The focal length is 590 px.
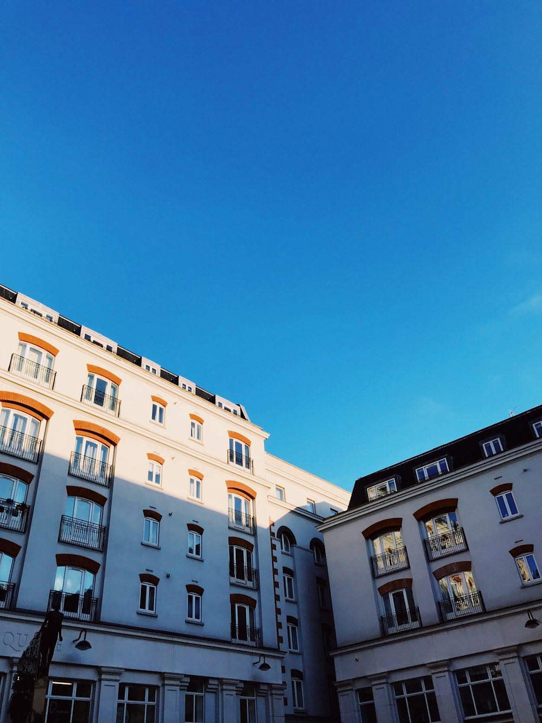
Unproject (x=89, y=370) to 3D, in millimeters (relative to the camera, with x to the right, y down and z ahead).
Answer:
(-8860, 450, 28922)

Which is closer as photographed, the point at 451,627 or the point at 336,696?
the point at 451,627

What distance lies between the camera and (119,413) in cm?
2912

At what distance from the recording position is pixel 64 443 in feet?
84.7

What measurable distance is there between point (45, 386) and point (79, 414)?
78.4 inches

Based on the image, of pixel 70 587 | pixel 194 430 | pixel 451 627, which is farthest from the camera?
pixel 194 430

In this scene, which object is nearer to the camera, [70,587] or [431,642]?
[70,587]

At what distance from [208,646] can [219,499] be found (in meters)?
7.48

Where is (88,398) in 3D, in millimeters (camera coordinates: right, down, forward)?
(-8653, 1749, 28078)

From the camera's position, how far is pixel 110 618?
2388cm

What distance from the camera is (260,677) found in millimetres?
28000

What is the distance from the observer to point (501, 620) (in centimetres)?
2675

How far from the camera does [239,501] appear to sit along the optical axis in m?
33.2

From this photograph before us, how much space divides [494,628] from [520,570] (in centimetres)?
286

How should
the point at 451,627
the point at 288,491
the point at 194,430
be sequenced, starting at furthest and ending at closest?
the point at 288,491, the point at 194,430, the point at 451,627

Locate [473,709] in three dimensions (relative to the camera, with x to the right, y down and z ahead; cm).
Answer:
(908, 1556, 2647)

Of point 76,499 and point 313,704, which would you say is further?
point 313,704

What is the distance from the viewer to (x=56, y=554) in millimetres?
23297

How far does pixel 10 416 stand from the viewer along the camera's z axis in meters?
24.7

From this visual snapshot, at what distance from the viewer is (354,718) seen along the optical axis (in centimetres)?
2997

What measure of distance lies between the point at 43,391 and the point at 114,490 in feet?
17.8

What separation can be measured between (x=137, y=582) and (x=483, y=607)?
15.9m

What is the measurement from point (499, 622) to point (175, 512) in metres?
15.8
